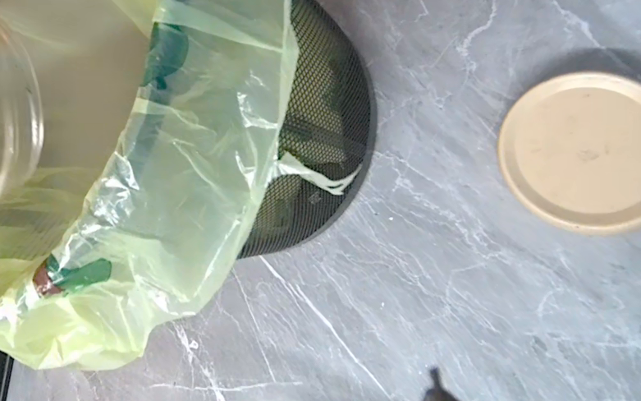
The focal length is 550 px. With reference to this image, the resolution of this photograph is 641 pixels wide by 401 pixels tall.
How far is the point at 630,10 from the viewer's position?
0.368m

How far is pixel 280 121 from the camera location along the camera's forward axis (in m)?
0.180

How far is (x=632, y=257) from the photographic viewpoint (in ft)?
1.205

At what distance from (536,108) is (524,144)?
2.0 centimetres

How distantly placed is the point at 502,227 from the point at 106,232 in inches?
11.02

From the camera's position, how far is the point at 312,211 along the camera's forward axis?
42.0 cm

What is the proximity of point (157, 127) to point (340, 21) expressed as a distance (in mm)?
297

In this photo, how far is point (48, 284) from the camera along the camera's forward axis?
0.557 ft

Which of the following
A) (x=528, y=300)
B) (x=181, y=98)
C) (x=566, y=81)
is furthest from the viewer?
(x=528, y=300)

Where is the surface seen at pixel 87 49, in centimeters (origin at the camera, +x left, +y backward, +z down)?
(15.3, -33.7, -9.3)

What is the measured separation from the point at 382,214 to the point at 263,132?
0.243 meters

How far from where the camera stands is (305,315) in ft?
1.411

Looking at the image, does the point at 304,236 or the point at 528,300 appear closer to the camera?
the point at 528,300

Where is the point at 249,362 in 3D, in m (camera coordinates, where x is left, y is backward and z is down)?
(0.058, -0.445, 0.112)

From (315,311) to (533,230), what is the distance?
143 mm

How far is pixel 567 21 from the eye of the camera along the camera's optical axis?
378mm

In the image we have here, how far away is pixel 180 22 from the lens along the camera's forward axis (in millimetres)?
151

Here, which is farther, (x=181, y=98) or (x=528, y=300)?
(x=528, y=300)

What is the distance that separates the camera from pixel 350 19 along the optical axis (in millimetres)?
423

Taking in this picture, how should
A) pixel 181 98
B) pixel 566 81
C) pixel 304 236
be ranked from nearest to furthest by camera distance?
pixel 181 98
pixel 566 81
pixel 304 236

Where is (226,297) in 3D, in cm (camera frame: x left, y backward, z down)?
(7.7, -45.4, 7.1)

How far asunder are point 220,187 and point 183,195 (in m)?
0.013

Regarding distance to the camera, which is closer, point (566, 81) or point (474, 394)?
point (566, 81)
